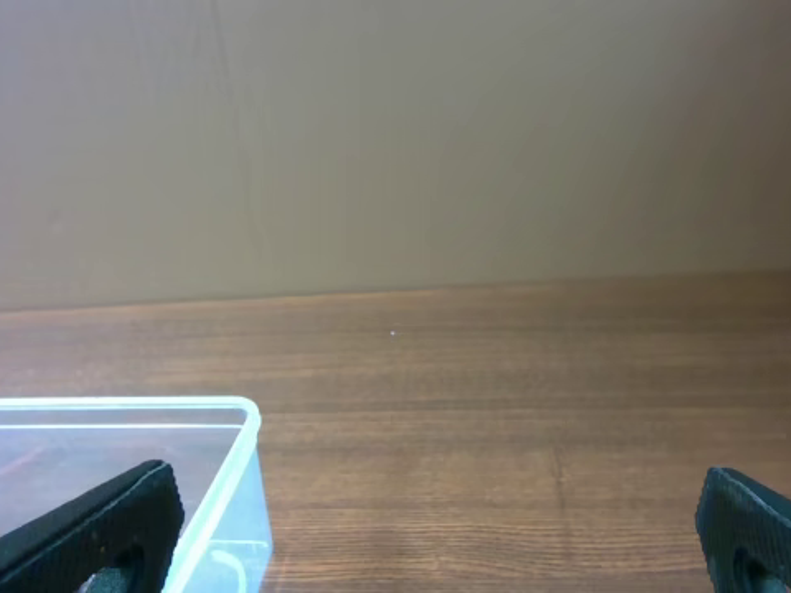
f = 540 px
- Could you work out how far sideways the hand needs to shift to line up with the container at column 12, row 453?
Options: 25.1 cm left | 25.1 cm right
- 25.1 cm left
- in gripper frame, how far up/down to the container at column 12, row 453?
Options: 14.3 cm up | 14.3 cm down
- 14.3 cm down
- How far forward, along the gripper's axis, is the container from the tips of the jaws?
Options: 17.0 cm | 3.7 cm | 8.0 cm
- 17.0 cm
